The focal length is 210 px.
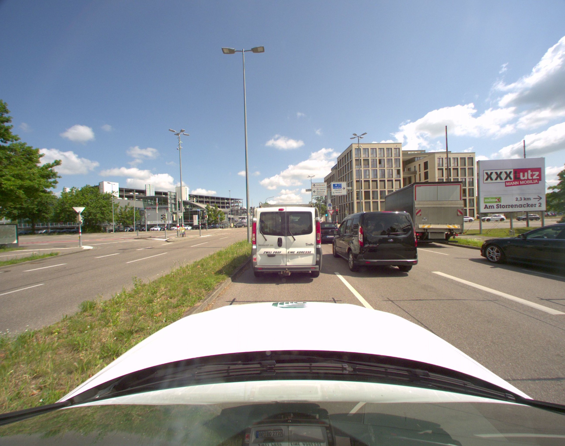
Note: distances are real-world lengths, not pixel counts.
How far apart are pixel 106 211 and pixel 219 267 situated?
65.0 metres

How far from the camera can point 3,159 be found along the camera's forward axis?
17204mm

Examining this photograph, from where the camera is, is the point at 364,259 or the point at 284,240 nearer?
the point at 284,240

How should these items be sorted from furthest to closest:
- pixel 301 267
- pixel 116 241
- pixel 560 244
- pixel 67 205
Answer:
1. pixel 67 205
2. pixel 116 241
3. pixel 560 244
4. pixel 301 267

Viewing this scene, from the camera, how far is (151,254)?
11661 mm

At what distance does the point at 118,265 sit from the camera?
865 cm

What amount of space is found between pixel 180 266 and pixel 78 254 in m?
11.8

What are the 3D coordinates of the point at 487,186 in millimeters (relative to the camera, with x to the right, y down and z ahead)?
(16278, -2853, 17121)

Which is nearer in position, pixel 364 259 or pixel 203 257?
pixel 364 259

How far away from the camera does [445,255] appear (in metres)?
9.30

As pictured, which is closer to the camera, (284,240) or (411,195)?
(284,240)

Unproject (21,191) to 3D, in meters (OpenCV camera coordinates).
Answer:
(-22.71, -2.52, 18.10)

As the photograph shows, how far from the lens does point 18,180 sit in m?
18.1

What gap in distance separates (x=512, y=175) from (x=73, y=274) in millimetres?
27875

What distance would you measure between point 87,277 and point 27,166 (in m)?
26.7

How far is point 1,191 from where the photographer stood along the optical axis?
18.6m

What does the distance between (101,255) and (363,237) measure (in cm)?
1449

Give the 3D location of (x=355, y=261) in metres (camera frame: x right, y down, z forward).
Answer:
(2.00, 1.13, 6.12)

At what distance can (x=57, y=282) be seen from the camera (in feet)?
20.3

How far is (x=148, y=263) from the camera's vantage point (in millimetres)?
8690

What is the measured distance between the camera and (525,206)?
1699 centimetres

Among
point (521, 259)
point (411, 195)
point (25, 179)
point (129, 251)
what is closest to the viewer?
point (521, 259)

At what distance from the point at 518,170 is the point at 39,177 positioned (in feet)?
143
